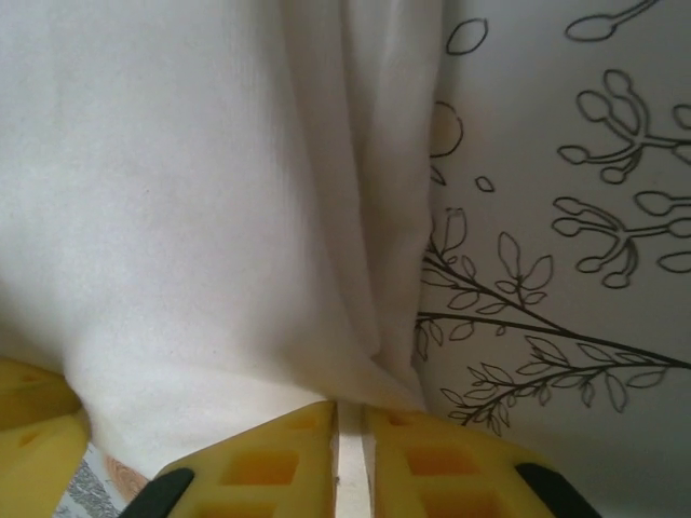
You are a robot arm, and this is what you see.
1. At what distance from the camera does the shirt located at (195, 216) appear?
About 8.9 centimeters.
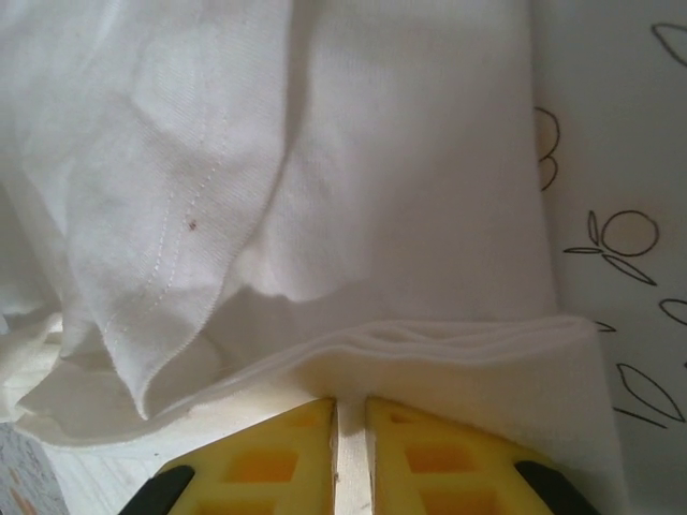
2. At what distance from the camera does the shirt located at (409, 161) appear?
About 7.1 centimeters.
